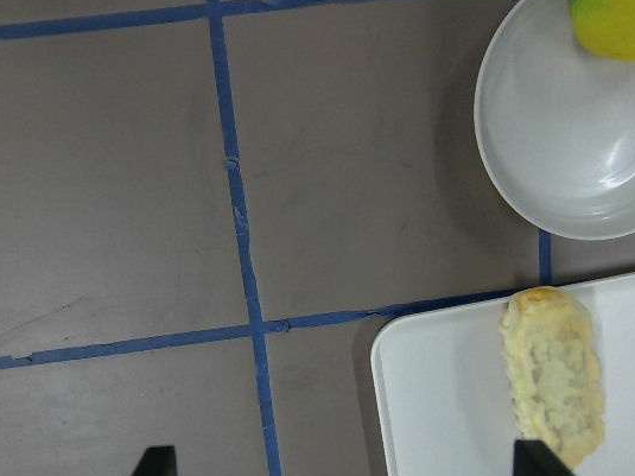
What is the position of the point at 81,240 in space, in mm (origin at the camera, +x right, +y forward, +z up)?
(-178, 410, -2)

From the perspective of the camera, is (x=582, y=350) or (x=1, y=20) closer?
(x=1, y=20)

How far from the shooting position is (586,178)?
44.5 cm

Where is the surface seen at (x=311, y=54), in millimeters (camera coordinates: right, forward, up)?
(-4, 410, 135)

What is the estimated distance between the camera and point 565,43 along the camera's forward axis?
42.3 centimetres

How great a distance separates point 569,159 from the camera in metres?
0.441

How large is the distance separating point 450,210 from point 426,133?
6.3 cm

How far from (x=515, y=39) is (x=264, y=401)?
338 millimetres

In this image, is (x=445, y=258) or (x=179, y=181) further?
(x=445, y=258)

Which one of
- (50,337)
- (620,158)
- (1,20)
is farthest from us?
(620,158)

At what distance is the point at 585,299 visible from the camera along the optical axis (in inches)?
18.18

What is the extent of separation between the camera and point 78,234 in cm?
40.9

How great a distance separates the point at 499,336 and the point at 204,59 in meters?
0.318

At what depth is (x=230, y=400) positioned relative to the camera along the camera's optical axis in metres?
0.442

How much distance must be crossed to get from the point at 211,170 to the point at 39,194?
0.418 feet

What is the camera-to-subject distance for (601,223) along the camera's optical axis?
440 millimetres

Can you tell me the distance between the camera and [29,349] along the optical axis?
16.36 inches

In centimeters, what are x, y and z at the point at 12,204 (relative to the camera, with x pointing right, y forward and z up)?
(-22.5, 40.1, 2.5)

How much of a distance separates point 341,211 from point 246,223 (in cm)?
7.4

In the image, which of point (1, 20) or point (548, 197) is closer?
point (1, 20)

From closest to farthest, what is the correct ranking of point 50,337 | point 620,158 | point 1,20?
point 1,20 < point 50,337 < point 620,158

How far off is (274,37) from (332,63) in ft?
0.152

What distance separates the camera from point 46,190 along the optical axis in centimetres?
40.2
